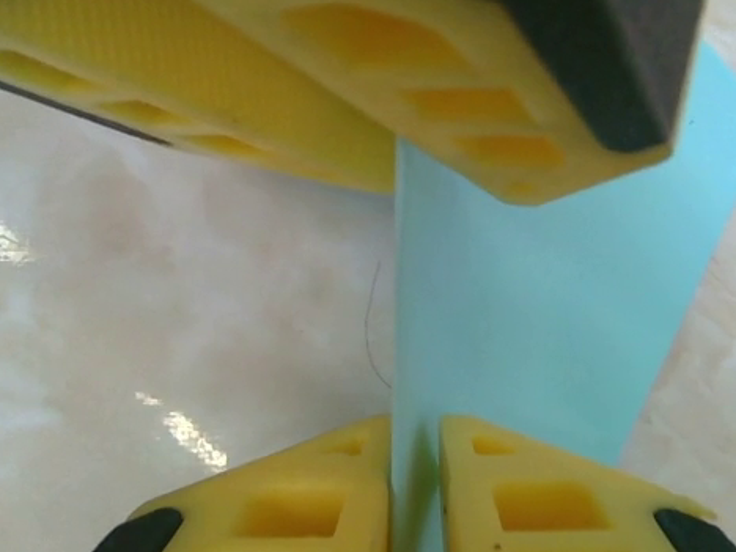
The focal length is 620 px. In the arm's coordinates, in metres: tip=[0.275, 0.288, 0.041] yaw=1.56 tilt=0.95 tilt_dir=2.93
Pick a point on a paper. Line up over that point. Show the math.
Paper: pixel (541, 313)
Spot straight below the gripper: (376, 464)
Gap right in the image: about 0.039 m
Gap up in the image: about 0.033 m
Image right, in the arm's axes = (cos(yaw), sin(yaw)) = (cos(1.56), sin(1.56)) = (0.011, 1.000)
Image up, in the arm's axes = (-sin(yaw), cos(yaw)) = (-1.000, 0.011)
Move = gap right * image right + gap up * image up = 0.039 * (0.011, 1.000) + 0.033 * (-1.000, 0.011) = (-0.033, 0.039) m
Goal = tip + move = (0.275, 0.288) + (-0.033, 0.039) = (0.242, 0.327) m
Length of the move = sqrt((-0.033)^2 + 0.039^2) = 0.051 m
Lined up to begin with (within 0.02 m)? 0.051 >= 0.02, so no
